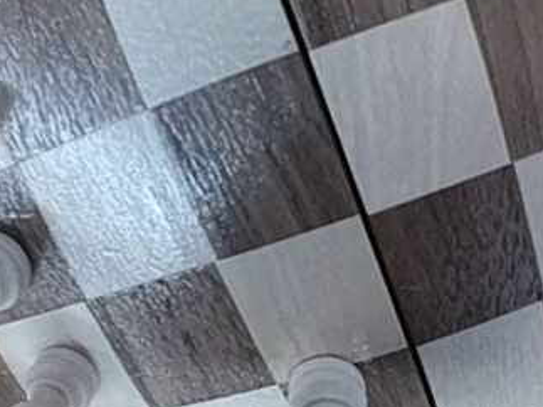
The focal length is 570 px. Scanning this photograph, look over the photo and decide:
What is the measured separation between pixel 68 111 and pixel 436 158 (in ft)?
0.21

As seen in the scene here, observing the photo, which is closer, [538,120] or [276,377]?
[538,120]

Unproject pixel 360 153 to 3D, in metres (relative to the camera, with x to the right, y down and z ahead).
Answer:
(0.015, -0.008, 0.096)

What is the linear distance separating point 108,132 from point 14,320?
2.00 inches

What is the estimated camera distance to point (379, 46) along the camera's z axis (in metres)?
0.09

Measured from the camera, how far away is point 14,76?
0.10 meters

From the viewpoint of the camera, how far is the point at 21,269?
10.6 centimetres

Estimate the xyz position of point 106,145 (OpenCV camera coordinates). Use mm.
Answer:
(-30, -10, 99)

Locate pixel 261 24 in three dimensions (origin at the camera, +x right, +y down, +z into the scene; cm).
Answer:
(-0.2, -2.9, 8.9)

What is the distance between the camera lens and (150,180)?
0.10 metres

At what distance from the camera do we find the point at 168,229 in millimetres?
104

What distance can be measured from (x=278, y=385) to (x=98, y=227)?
48 millimetres

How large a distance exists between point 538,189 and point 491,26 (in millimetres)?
31

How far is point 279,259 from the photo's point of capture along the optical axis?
104 millimetres

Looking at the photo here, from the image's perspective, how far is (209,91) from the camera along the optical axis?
0.09 meters

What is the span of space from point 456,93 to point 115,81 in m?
0.06

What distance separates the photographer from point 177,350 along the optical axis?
0.375ft

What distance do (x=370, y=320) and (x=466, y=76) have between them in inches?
1.94

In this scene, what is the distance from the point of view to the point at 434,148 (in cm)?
9.5
